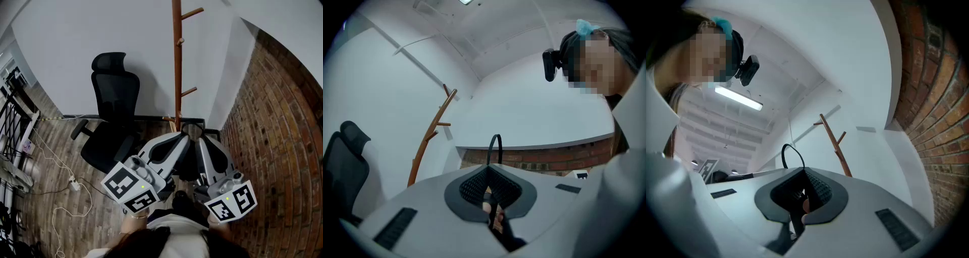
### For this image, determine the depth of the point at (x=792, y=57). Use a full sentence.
The depth of the point at (x=792, y=57) is 122.5 centimeters.

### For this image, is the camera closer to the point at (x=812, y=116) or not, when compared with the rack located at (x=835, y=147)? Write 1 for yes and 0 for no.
0

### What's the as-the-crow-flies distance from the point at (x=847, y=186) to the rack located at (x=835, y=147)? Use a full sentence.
The actual distance between the point at (x=847, y=186) and the rack located at (x=835, y=147) is close to 40.9 centimeters.

